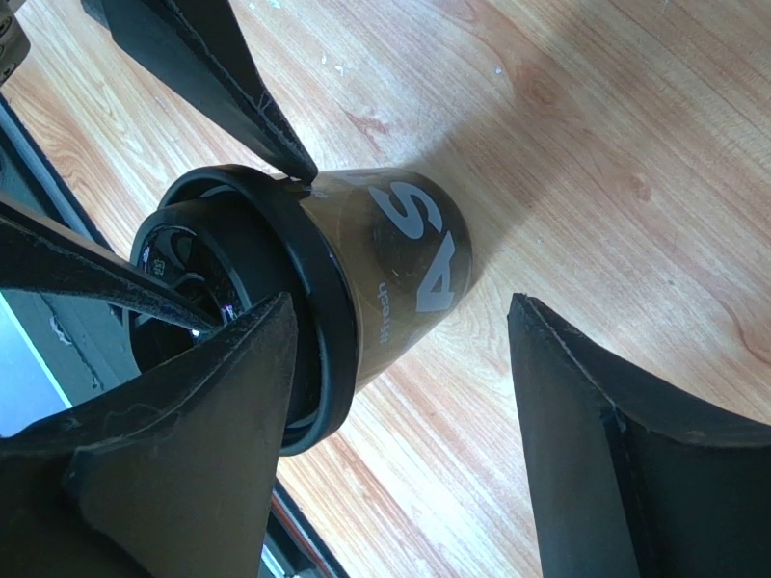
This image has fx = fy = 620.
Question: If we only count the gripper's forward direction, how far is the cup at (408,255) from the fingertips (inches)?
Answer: 1.5 in

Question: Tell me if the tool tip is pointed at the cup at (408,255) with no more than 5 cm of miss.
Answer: yes

